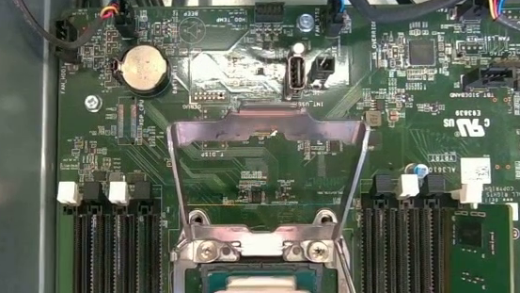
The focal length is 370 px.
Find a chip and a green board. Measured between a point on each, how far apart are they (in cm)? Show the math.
Chip: pixel (422, 51), depth ≈ 16.4 cm
Green board: pixel (265, 182), depth ≈ 16.3 cm
Gap across the image ≈ 9.1 cm
Depth gap = 16.4 - 16.3 = 0.1 cm
Total distance = √(gap across the image² + depth gap²) = √(9.1² + 0.1²) = 9.1 cm
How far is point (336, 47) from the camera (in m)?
0.17
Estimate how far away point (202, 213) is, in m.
0.16
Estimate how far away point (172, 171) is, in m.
0.17
